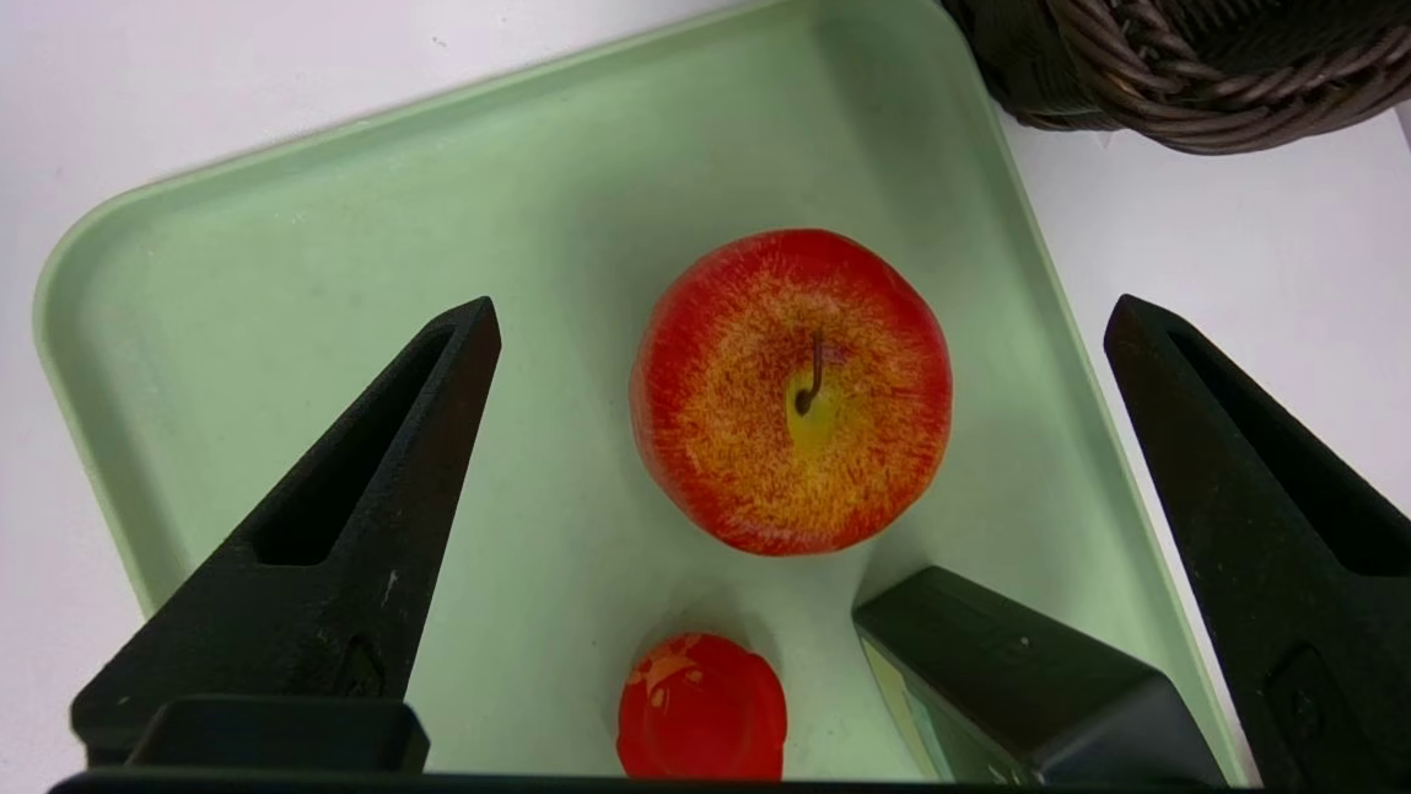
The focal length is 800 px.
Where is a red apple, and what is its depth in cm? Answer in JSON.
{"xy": [792, 380], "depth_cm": 17.6}
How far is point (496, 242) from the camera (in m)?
0.227
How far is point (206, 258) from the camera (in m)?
0.212
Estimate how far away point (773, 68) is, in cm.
24.5
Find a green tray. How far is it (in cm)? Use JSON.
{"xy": [536, 189], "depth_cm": 23.0}
